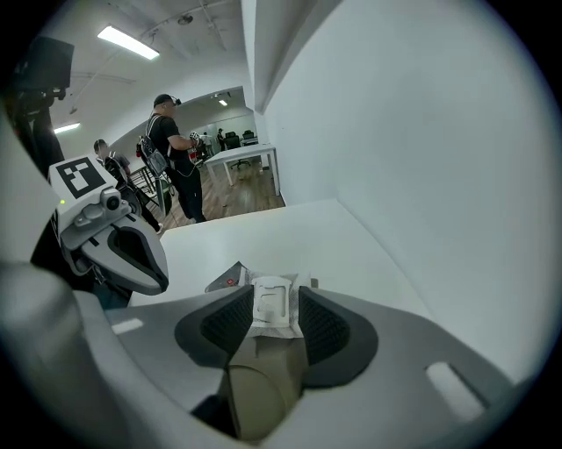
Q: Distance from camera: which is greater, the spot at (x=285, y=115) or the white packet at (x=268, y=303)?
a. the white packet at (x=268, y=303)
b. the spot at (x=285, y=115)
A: b
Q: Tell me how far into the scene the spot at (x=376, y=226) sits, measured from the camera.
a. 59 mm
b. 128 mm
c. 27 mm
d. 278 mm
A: d
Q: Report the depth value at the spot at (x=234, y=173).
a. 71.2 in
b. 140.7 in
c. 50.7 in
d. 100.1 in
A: b
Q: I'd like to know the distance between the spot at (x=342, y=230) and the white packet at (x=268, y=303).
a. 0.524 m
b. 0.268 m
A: b
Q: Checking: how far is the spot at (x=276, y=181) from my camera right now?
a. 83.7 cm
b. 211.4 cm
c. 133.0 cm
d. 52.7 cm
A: b
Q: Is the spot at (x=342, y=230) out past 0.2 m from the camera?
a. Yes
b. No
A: a
